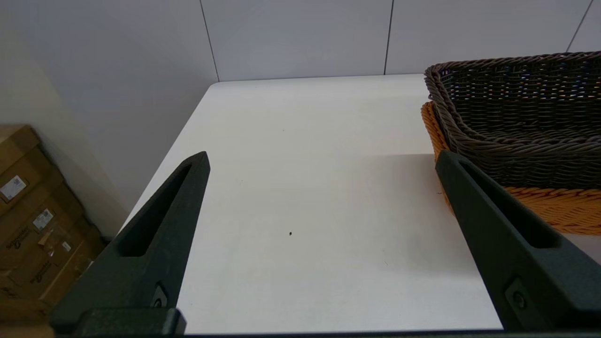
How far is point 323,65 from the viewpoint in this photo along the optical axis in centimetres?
72.9

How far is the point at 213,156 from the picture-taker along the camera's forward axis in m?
0.500

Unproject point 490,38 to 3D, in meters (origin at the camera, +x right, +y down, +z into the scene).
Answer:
(0.430, -0.312, 0.695)

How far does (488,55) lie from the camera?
0.719 m

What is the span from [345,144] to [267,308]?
11.86 inches

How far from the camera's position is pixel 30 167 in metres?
0.861

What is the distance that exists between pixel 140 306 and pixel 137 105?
2.801ft

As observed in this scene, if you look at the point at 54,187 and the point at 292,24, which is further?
the point at 54,187

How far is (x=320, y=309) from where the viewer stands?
29.5 centimetres

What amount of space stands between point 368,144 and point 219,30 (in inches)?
17.11

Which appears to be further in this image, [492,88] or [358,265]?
[492,88]

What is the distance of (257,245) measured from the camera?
0.357 m

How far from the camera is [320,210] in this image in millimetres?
398

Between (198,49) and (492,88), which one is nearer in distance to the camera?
(492,88)

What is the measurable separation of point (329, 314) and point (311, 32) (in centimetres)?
59.5

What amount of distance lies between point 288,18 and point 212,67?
217mm

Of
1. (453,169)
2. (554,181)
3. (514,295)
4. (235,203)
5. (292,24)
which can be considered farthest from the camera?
(292,24)

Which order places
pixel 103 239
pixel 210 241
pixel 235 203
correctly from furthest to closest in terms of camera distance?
pixel 103 239, pixel 235 203, pixel 210 241

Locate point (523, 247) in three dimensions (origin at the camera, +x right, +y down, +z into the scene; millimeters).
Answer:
(54, 18, 74)

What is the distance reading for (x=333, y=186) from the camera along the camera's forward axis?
433 mm

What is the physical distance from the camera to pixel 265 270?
33.1cm

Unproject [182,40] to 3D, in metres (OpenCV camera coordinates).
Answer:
(-0.279, -0.303, 0.685)

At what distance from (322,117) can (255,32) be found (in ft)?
0.885
